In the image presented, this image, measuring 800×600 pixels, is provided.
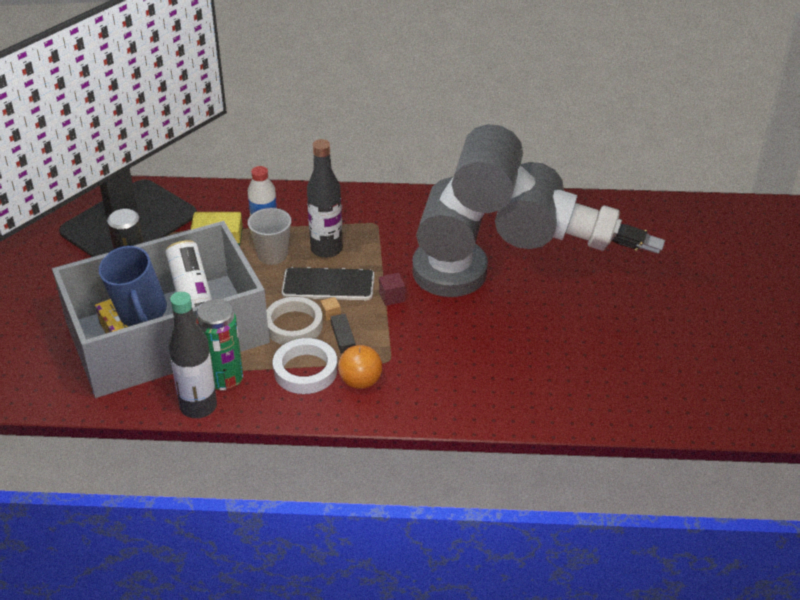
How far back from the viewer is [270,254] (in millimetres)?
2131

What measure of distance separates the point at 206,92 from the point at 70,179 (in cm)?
32.4

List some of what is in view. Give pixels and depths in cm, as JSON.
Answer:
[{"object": "jar", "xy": [221, 341], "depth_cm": 184.1}]

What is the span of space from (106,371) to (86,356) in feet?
0.17

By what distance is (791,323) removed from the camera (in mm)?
2041

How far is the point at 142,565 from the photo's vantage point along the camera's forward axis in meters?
1.66

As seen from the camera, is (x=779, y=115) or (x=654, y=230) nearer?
(x=654, y=230)

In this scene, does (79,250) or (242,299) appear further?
(79,250)

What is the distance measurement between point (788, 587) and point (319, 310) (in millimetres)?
869

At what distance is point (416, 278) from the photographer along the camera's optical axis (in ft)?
6.91

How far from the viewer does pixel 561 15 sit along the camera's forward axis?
4536 millimetres

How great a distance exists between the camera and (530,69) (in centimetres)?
424.4

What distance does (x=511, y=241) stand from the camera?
78.87 inches

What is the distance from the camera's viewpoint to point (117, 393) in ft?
6.28

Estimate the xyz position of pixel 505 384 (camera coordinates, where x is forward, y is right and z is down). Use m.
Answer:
(1.932, 0.173, 0.138)

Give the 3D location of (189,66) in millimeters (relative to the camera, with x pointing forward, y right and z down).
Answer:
(2172, -387, -429)

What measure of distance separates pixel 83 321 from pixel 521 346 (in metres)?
0.75

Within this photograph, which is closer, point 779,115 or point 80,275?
point 80,275
